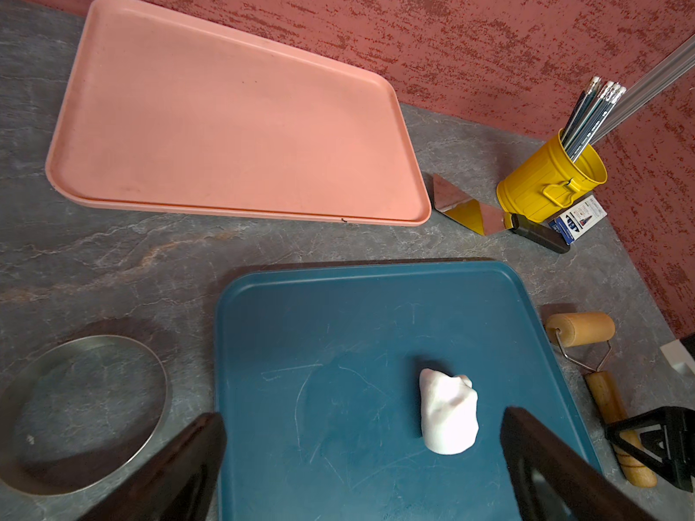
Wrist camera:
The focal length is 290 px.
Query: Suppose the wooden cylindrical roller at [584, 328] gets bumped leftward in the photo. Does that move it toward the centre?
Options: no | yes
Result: yes
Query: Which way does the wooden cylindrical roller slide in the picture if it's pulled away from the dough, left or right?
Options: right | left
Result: right
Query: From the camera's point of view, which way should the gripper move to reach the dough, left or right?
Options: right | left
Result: right
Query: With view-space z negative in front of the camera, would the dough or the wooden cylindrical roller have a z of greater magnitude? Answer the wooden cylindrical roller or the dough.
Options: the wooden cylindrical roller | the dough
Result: the wooden cylindrical roller
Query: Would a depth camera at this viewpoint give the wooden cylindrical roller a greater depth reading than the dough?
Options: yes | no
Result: yes
